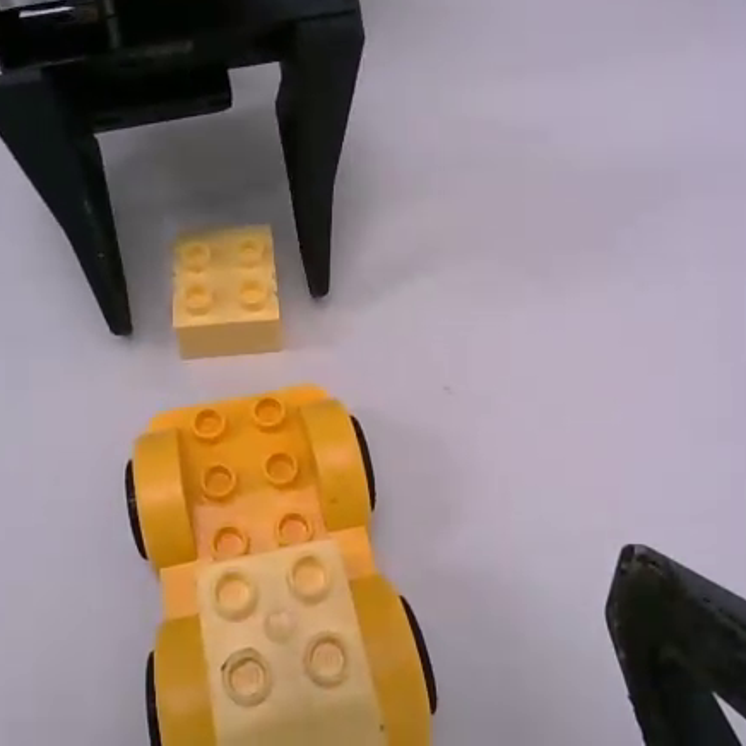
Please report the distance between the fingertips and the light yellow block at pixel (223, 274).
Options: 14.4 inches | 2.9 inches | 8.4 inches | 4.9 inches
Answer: 4.9 inches
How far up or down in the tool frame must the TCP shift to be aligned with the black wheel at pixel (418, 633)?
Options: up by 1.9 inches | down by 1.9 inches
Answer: down by 1.9 inches
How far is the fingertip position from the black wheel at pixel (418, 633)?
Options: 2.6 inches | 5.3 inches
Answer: 2.6 inches
